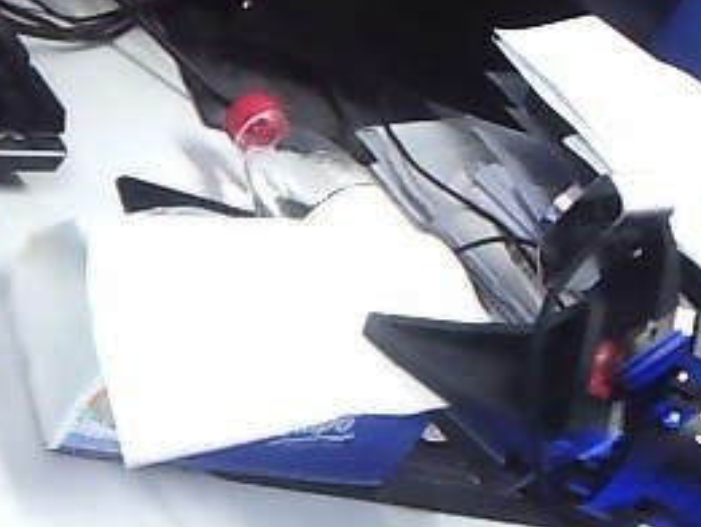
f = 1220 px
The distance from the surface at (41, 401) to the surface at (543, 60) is 39.7 centimeters.
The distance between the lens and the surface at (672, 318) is 43.9 centimeters.
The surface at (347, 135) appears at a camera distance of 80.2 centimeters.
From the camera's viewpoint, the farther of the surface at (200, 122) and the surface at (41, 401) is the surface at (200, 122).
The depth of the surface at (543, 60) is 72.9 centimeters.
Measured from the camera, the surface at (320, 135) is 78.1 centimeters away.
